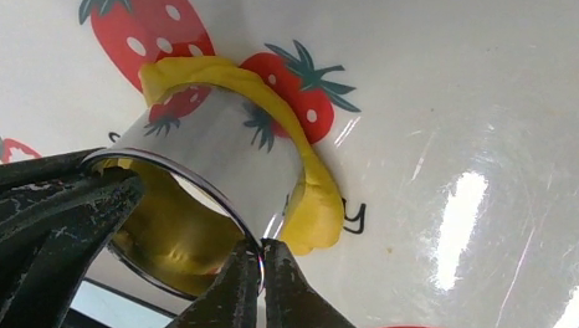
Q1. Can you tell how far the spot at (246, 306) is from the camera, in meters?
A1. 0.096 meters

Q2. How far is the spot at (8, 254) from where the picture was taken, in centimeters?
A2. 12.1 centimeters

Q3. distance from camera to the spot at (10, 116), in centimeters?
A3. 23.7 centimeters

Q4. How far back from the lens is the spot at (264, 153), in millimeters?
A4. 145 millimeters

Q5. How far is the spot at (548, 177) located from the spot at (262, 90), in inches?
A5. 3.1 inches

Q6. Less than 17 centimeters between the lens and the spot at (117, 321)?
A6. no

